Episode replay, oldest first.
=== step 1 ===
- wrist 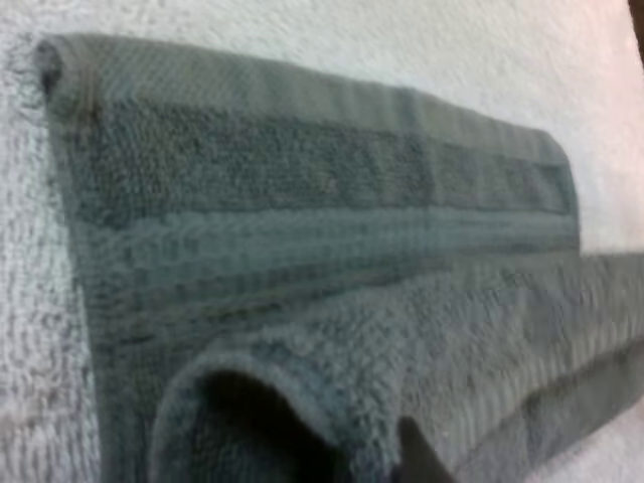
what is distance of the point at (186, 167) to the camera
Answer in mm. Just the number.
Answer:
117
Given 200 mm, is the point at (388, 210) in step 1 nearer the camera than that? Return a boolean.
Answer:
True
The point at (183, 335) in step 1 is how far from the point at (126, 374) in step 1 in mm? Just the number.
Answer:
12
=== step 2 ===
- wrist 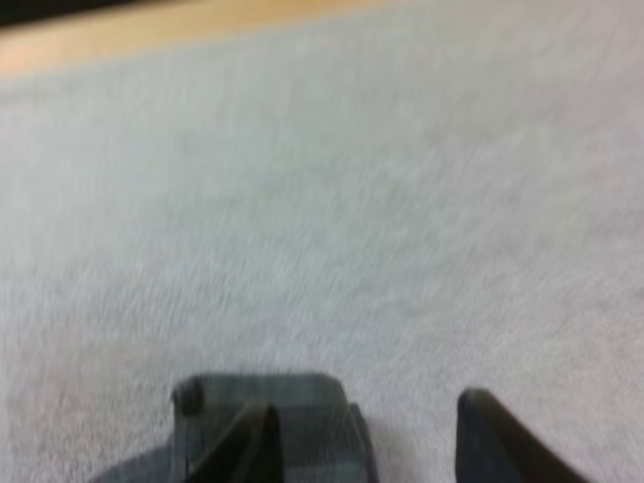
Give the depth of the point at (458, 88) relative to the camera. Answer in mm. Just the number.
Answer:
343
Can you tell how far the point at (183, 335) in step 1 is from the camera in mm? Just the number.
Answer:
108
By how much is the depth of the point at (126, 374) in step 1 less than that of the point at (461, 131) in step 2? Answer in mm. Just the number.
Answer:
231
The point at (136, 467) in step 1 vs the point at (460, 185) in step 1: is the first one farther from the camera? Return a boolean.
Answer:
False
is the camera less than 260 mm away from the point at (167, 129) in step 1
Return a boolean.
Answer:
True
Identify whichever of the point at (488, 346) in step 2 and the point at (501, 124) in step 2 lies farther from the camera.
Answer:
point at (501, 124) in step 2
